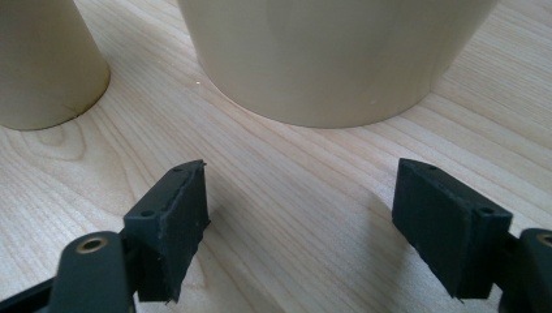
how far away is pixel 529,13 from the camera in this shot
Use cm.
16.6 centimetres
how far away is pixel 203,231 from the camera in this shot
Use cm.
10.0 centimetres
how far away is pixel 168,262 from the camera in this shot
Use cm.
6.1 centimetres
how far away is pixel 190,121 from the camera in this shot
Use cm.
12.6 centimetres
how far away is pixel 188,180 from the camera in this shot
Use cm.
7.6 centimetres
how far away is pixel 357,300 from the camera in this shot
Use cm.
9.1 centimetres
